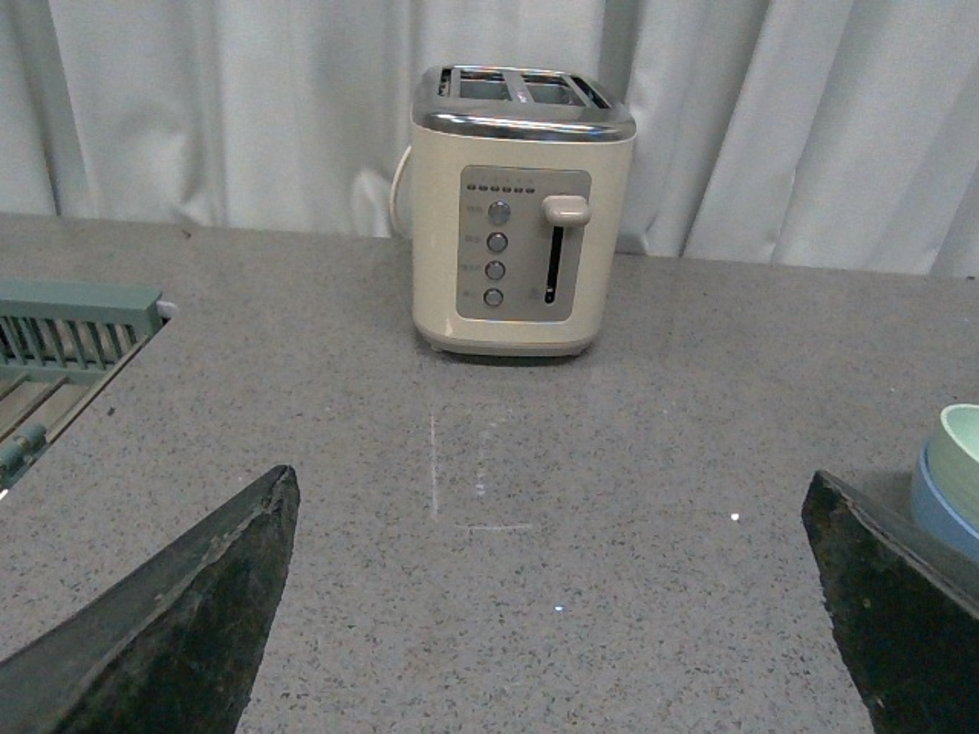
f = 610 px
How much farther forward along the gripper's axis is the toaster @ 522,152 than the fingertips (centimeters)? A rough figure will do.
Looks like 33 cm.
